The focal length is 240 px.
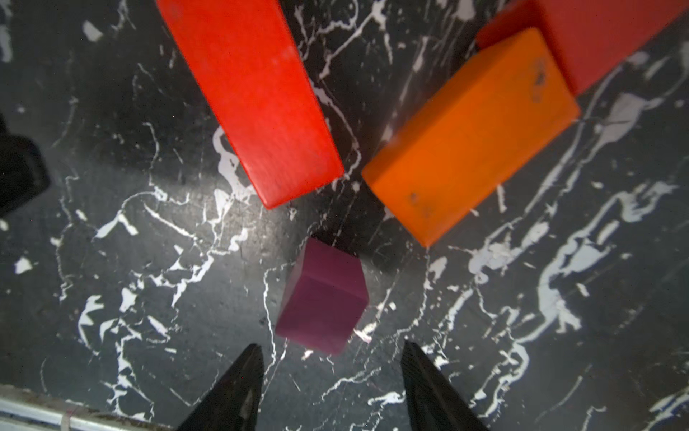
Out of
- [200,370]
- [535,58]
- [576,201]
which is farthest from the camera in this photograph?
[200,370]

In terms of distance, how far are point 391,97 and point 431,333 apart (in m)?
0.118

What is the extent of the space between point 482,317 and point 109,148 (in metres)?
0.195

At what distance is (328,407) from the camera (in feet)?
0.504

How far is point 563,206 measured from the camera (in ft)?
0.372

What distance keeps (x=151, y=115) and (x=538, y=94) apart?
0.447 feet

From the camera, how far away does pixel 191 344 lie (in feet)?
0.441

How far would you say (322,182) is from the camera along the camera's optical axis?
0.078 meters

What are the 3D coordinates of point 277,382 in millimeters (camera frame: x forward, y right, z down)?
(145, -35, 92)

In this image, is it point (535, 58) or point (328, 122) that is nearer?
point (535, 58)

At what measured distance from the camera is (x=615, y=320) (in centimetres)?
13.6

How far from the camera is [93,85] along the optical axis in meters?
0.093

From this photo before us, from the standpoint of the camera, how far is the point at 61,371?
13.8 cm

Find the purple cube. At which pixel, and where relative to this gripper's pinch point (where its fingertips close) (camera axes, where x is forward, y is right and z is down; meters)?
(323, 299), offset (-0.004, -0.010, -0.023)

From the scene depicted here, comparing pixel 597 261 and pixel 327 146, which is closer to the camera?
pixel 327 146

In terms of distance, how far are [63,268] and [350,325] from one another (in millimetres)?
141

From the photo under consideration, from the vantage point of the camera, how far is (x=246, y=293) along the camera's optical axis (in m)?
0.125

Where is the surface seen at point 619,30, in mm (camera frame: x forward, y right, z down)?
(66, 78, -48)
